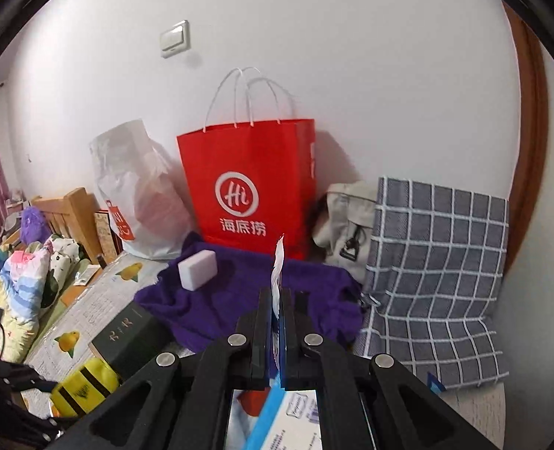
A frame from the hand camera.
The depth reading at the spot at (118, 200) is 383 millimeters.
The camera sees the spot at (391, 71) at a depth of 310 millimeters.
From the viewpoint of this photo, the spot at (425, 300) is 288 millimeters away.
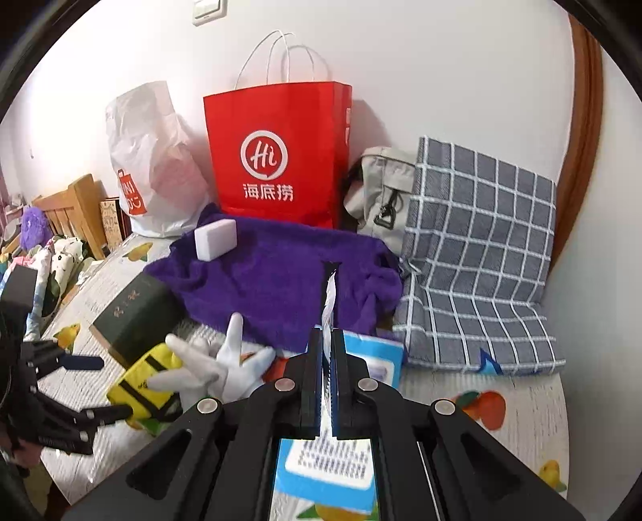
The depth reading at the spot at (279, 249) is 417 millimeters.
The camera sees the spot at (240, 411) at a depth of 68 millimeters.
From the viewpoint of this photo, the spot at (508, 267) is 304 millimeters away.
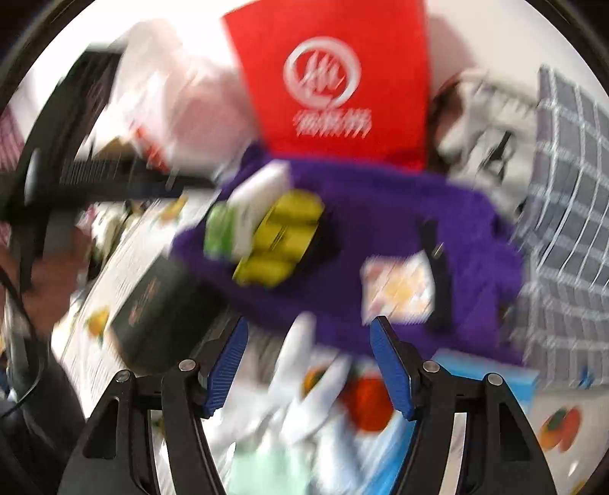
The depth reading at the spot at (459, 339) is 154 millimeters.
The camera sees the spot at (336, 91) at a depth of 208 millimeters.
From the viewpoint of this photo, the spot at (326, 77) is 197 millimeters away.
